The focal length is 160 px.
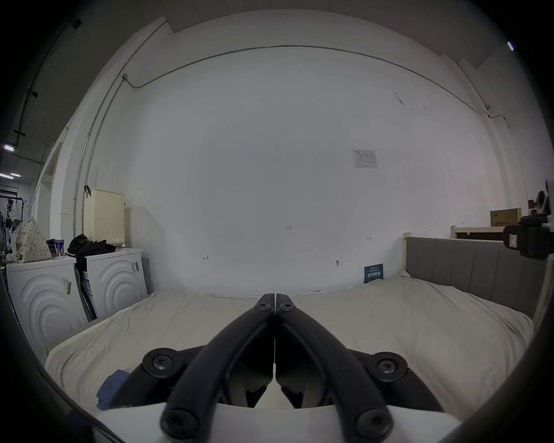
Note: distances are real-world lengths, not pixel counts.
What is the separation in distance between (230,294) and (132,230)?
1.141m

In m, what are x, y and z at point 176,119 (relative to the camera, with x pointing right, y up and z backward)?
(-0.981, 1.004, -1.201)

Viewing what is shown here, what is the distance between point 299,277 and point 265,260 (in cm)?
27.3

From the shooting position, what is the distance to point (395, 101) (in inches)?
45.79

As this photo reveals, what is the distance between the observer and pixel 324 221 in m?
1.137

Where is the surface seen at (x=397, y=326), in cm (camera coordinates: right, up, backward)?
(49.5, -42.9, -46.6)

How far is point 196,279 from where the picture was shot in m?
1.142

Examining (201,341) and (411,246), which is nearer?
(201,341)

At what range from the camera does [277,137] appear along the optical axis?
116.8 cm

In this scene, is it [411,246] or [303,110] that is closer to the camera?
[411,246]

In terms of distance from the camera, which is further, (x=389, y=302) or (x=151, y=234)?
(x=151, y=234)

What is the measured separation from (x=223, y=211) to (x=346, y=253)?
3.123ft

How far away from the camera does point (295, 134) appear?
3.825 feet

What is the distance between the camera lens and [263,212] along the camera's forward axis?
3.770ft

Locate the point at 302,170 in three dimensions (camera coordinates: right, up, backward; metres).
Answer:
(0.182, 0.377, -1.154)

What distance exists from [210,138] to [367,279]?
1701 mm

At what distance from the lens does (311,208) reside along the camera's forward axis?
1143 mm

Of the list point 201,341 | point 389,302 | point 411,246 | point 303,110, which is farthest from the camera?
point 303,110

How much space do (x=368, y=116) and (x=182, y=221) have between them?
1.864 metres

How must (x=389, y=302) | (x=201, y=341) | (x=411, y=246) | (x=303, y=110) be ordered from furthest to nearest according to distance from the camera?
1. (x=303, y=110)
2. (x=411, y=246)
3. (x=389, y=302)
4. (x=201, y=341)

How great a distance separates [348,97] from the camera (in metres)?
1.171

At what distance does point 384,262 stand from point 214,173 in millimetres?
1514

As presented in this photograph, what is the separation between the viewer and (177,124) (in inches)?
47.18
